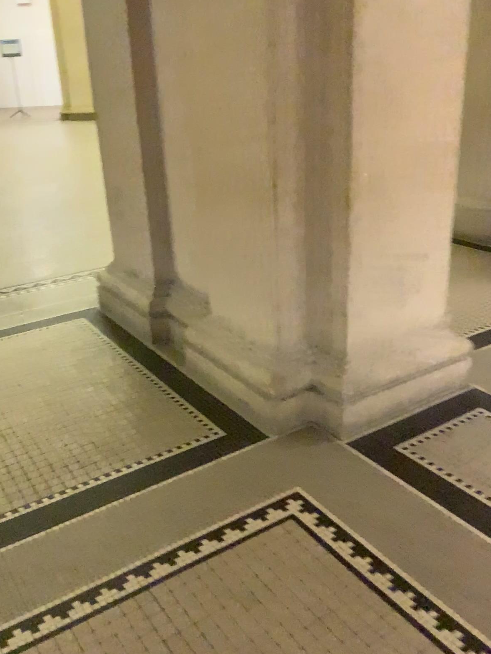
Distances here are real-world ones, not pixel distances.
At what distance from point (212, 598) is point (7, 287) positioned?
3.02 m

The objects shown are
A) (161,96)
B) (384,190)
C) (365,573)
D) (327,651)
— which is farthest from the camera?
(161,96)

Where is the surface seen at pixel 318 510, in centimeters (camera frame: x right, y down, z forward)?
(23, 58, 210)

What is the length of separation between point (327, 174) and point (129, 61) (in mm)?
1202

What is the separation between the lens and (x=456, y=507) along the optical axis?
2.10m

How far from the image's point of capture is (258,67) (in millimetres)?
2178

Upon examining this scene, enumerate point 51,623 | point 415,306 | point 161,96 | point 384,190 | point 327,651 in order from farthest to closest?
point 161,96 > point 415,306 > point 384,190 > point 51,623 > point 327,651

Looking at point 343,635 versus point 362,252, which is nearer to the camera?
point 343,635

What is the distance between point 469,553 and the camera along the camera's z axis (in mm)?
1899

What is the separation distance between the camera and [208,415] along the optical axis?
2.68 metres

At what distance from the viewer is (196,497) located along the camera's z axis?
219cm

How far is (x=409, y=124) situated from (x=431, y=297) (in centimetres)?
72

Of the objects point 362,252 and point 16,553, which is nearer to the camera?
point 16,553

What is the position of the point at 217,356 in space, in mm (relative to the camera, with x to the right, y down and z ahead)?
(-115, 124, 2788)

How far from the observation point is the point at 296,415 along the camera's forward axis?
8.34 ft

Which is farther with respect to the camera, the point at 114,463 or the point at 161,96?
the point at 161,96

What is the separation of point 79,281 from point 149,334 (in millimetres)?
1265

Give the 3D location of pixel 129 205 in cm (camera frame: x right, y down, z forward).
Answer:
(-57, -60, 330)

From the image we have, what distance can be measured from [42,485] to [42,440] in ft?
0.96

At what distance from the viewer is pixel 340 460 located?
7.78 ft

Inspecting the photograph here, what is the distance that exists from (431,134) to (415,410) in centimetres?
106

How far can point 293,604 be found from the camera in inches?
68.9

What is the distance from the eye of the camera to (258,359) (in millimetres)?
2560
